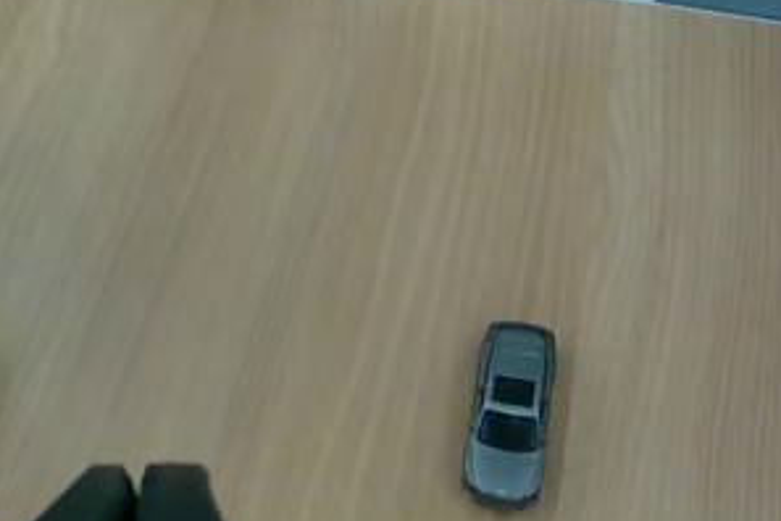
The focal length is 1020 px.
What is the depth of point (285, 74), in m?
0.45
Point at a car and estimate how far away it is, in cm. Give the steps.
Location: (516, 361)
Endpoints: (499, 507), (521, 324)
Size in the image = √((521 - 499)² + (507 - 324)²) = 184 px
Physical size ≈ 6.5 cm
Depth = focal length × physical size / size in the image = 1020 × 6.5 / 184 = 36.0 cm
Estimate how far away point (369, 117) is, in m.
0.43
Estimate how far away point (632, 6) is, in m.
0.46
